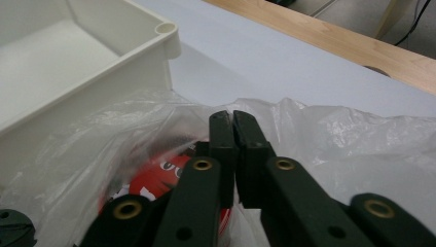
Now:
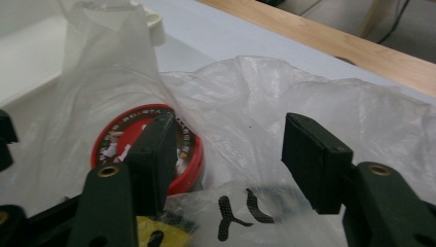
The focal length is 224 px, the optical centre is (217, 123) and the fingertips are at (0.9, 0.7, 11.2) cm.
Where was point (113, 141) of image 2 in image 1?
[126, 183]
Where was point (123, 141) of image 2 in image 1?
[138, 183]
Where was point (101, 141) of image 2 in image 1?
[110, 181]
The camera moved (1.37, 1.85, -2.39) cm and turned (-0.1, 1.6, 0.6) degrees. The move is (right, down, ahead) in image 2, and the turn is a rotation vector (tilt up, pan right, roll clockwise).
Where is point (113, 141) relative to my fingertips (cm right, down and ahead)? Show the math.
Match in image 1: (126, 183)
Lens distortion: small
With the camera's turn undone = (126, 183) rotated by (0.1, -1.6, -0.6) degrees = (119, 184)
Parallax in y = 184 - 141 = 43 px
Pixels from centre = 184 - 123 = 61 px
Depth = (focal length * move down - pixels from centre * move ahead) / parallax = (224 * 1.85 - 61 * (-2.39)) / 43 = (414.4 - (-145.79)) / 43 = 560.19 / 43 = 13.0 cm
Right of the camera = (x - centre x) * depth / focal length = (113 - 217) * 13.0 / 224 = -6.0 cm
Down from the camera = (y - centre y) * depth / focal length = (141 - 123) * 13.0 / 224 = 1.0 cm
Offset = (right, down, depth) - fingertips = (-6.0, 1.0, 13.0) - (0.9, 0.7, 11.2) = (-6.9, 0.3, 1.8) cm
Is that point where the fingertips would close? no
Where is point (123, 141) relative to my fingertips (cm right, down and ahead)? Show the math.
Match in image 1: (138, 183)
Lens distortion: small
With the camera's turn undone = (138, 183) rotated by (0.1, -1.6, -0.6) degrees = (132, 184)
Parallax in y = 184 - 141 = 43 px
Pixels from centre = 184 - 123 = 61 px
Depth = (focal length * move down - pixels from centre * move ahead) / parallax = (224 * 1.85 - 61 * (-2.39)) / 43 = (414.4 - (-145.79)) / 43 = 560.19 / 43 = 13.0 cm
Right of the camera = (x - centre x) * depth / focal length = (123 - 217) * 13.0 / 224 = -5.5 cm
Down from the camera = (y - centre y) * depth / focal length = (141 - 123) * 13.0 / 224 = 1.0 cm
Offset = (right, down, depth) - fingertips = (-5.5, 1.0, 13.0) - (0.9, 0.7, 11.2) = (-6.4, 0.3, 1.8) cm
Is that point where the fingertips would close? no
